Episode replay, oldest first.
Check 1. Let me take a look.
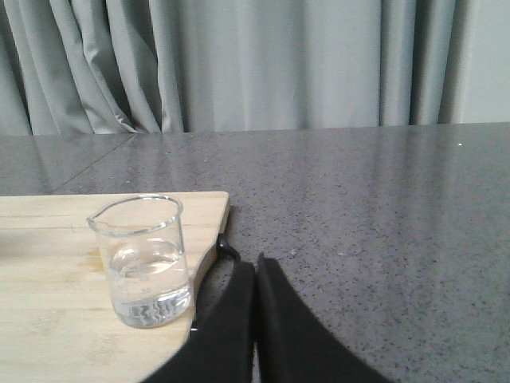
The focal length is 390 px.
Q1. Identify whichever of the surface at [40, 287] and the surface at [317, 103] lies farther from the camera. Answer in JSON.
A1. {"value": "surface at [317, 103]"}

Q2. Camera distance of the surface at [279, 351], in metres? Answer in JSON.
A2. {"value_m": 0.071}

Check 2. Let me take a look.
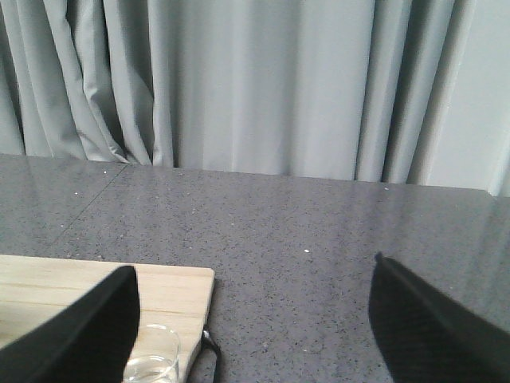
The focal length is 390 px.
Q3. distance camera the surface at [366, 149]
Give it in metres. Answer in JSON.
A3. {"value_m": 0.713}

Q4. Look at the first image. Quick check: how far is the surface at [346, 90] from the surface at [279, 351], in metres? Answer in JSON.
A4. {"value_m": 0.637}

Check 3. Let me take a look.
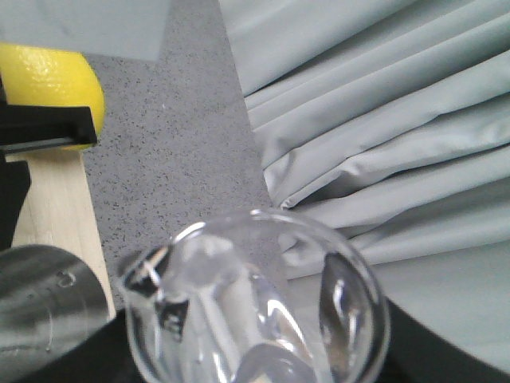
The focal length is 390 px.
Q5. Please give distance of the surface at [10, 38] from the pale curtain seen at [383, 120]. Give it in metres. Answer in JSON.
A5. {"value_m": 0.461}

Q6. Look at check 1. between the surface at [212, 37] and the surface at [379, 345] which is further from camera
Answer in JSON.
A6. {"value": "surface at [212, 37]"}

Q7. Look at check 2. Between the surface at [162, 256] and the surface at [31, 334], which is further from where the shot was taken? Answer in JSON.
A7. {"value": "surface at [162, 256]"}

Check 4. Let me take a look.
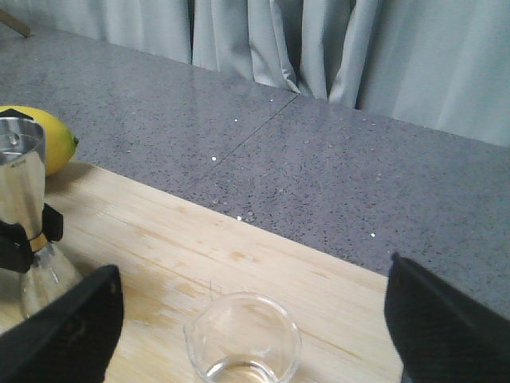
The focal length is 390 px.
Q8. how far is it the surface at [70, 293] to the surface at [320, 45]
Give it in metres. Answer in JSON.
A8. {"value_m": 0.502}

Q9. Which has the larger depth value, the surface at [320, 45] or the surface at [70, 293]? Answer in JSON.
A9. {"value": "surface at [320, 45]"}

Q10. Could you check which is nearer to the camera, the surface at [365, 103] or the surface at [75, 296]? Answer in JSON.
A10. {"value": "surface at [75, 296]"}

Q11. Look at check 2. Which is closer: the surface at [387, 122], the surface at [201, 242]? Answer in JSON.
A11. {"value": "surface at [201, 242]"}

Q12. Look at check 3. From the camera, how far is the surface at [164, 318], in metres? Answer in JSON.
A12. {"value_m": 0.090}

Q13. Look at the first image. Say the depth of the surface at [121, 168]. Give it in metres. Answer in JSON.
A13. {"value_m": 0.532}

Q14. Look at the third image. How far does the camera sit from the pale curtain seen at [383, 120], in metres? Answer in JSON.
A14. {"value_m": 0.490}

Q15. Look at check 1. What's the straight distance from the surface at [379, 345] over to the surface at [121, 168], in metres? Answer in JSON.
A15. {"value_m": 0.416}

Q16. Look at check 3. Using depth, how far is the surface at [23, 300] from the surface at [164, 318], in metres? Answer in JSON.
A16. {"value_m": 0.063}

